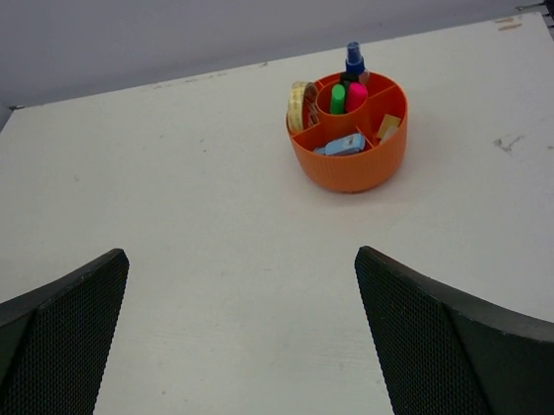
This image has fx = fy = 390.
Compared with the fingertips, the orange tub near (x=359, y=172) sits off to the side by 14.0 cm right.
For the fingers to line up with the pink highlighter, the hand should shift 13.2 cm right.
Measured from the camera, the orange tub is 47.5 cm away.
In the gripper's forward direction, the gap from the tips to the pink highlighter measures 30.2 cm.
